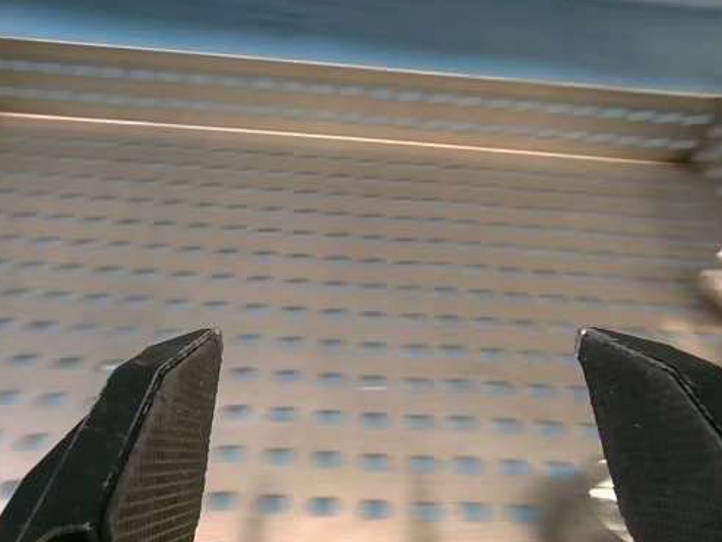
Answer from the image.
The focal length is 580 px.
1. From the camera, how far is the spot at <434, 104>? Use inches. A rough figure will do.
12 inches
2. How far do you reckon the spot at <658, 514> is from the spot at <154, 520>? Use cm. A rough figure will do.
7 centimetres
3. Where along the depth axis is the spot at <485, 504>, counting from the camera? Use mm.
176 millimetres
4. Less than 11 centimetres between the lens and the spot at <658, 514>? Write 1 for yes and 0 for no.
1
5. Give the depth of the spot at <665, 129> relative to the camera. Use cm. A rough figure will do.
33 centimetres
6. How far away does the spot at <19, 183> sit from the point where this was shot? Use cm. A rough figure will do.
26 centimetres
